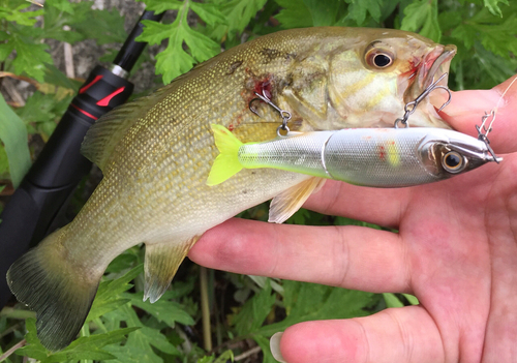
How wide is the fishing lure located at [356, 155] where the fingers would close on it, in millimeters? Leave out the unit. 18
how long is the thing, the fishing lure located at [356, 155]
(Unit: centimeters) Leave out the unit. 9
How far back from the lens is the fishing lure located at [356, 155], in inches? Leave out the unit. 7
